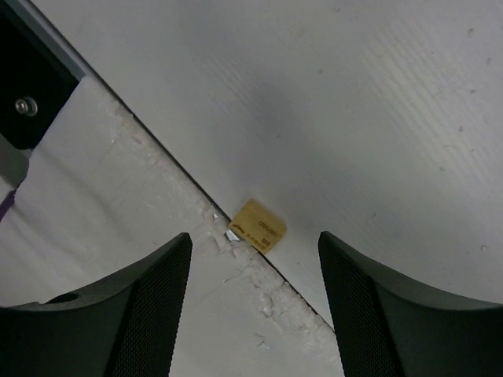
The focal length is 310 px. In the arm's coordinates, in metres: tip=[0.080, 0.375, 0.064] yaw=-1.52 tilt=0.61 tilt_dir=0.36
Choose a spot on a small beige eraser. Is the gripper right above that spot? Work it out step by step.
Small beige eraser: at (255, 224)
Going straight down, the gripper lands at: (274, 194)
Error right in the picture ≈ -0.010 m
Error up in the picture ≈ -0.019 m
Picture right, in the arm's axes = (cos(yaw), sin(yaw)) = (cos(-1.52), sin(-1.52)) = (0.051, -0.999)
Picture up, in the arm's axes = (-sin(yaw), cos(yaw)) = (0.999, 0.051)
Move = error right * picture right + error up * picture up = -0.010 * (0.051, -0.999) + (-0.019) * (0.999, 0.051) = (-0.019, 0.009) m
New position = tip + move = (0.080, 0.375) + (-0.019, 0.009) = (0.061, 0.384) m
Distance to move = sqrt((-0.019)^2 + 0.009^2) = 0.021 m
Lined up (within 0.02 m)? 0.021 >= 0.02, so no
